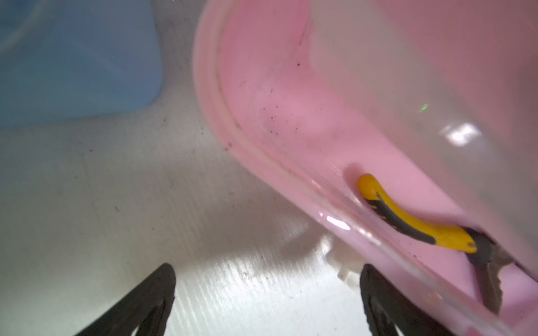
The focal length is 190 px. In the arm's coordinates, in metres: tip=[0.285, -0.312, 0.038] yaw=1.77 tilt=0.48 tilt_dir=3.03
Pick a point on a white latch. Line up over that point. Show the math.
White latch: pixel (345, 267)
Where the gripper would land: (262, 252)
Error right in the image ≈ 0.054 m
Error up in the image ≈ -0.013 m
Image right, in the arm's axes = (cos(yaw), sin(yaw)) = (cos(1.77), sin(1.77)) = (-0.198, 0.980)
Image up, in the arm's axes = (-sin(yaw), cos(yaw)) = (-0.980, -0.198)
Move = error right × image right + error up × image up = 0.054 × (-0.198, 0.980) + (-0.013) × (-0.980, -0.198) = (0.002, 0.055) m
New position = tip + move = (0.285, -0.312) + (0.002, 0.055) = (0.287, -0.257) m
Distance to move = √(0.002² + 0.055²) = 0.055 m
Lined up before moving (within 0.02 m)? 0.055 ≥ 0.02, so no
